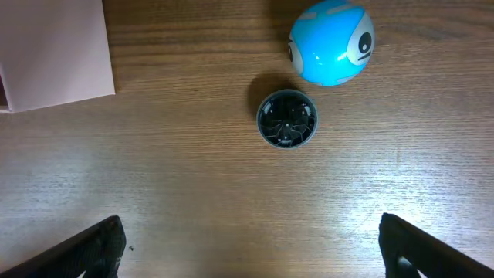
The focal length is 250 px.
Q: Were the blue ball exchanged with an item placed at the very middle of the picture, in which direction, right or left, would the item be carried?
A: right
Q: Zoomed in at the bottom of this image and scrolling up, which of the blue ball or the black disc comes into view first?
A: the black disc
